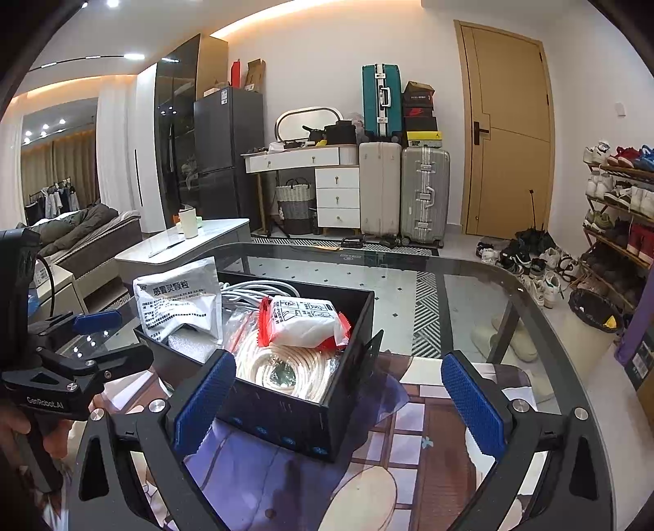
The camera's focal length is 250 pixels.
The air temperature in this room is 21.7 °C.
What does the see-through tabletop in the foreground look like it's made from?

It seems to be made of glass.

depth check: the black box at 286,413 vs the spot at 161,108, which is farther

The spot at 161,108.

The silver pouch at 180,304 — depth in m?

Around 0.17 m.

Can you tell me whether the spot at 381,355 or the spot at 491,138 is closer to the camera?

The spot at 381,355.

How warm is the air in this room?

It is 21.7 °C.

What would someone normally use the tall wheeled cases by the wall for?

They are used for carrying clothes and belongings when travelling.

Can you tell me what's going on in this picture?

A gripper with blue pads reaches toward a black box of coiled white cables and small packets on a table, in a room with suitcases, a desk, a door and a rack of shoes.

